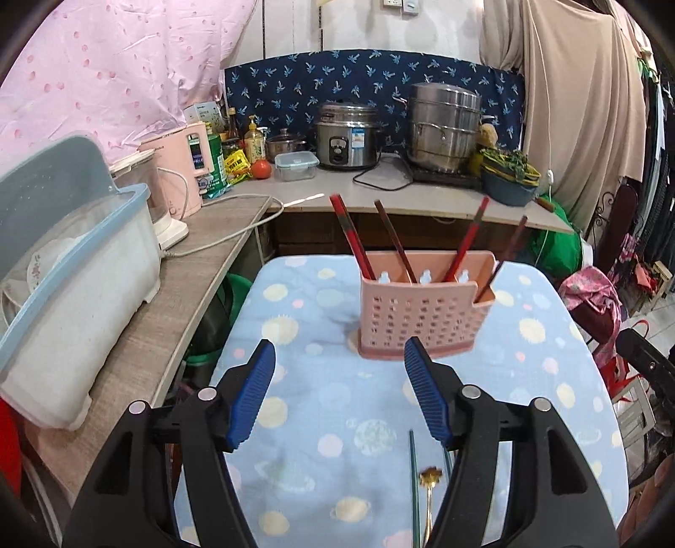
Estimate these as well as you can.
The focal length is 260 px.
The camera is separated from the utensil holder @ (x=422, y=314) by 30.0 cm.
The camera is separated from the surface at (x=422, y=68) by 83.2 cm.
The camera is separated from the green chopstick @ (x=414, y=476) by 22.3 cm.
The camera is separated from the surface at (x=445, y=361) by 34.8 cm.
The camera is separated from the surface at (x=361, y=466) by 24.1 cm.
